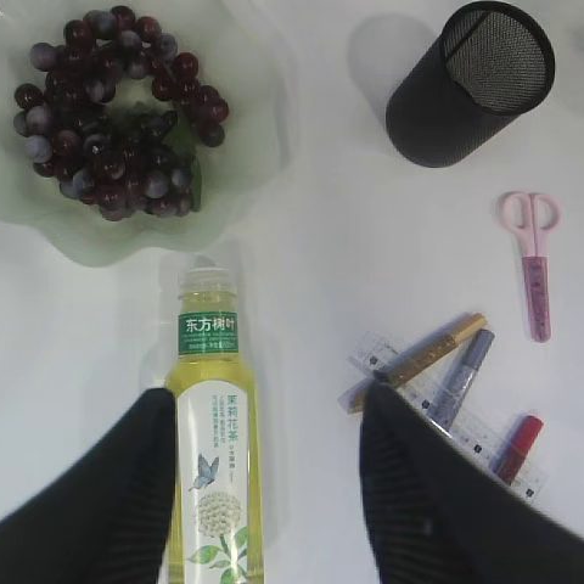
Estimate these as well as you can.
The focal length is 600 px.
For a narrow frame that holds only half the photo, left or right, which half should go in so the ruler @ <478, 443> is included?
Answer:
right
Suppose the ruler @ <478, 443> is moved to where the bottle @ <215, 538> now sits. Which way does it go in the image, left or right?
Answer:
left
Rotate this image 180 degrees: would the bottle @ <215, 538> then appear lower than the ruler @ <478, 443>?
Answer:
no
